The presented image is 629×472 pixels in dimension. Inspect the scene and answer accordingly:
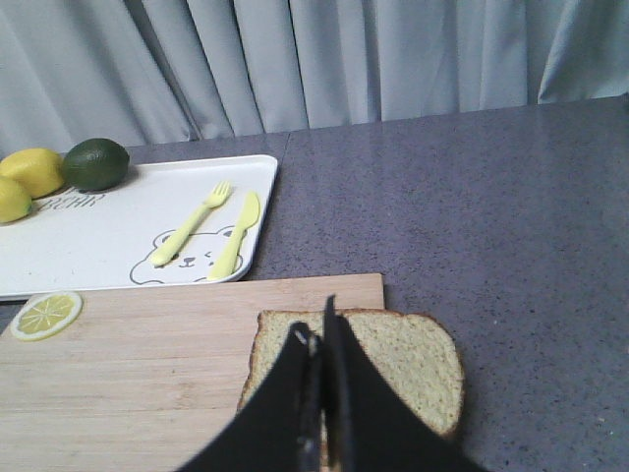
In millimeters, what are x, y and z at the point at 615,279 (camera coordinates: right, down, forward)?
(249, 45, 399)

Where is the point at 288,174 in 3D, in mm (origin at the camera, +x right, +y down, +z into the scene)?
(-30, -66, 632)

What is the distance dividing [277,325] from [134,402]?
11.2 cm

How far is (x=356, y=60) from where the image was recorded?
0.682 m

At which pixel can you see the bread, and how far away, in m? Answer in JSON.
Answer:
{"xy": [393, 356], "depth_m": 0.322}

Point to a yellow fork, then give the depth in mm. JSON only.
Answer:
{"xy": [181, 233], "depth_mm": 523}

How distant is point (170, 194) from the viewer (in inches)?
24.47

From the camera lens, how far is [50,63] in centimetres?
71.1

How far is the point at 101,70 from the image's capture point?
0.712 meters

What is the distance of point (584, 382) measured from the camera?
12.85 inches

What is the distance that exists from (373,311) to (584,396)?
145 millimetres

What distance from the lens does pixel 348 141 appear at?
69.4cm

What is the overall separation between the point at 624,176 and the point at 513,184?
0.112 metres

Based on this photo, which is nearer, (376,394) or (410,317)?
(376,394)

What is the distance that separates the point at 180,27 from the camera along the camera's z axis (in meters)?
0.666

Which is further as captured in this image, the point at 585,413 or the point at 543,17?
the point at 543,17

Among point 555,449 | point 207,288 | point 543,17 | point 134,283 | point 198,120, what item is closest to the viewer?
point 555,449

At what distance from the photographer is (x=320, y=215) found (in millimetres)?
539

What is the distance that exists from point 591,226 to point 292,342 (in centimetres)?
45.0
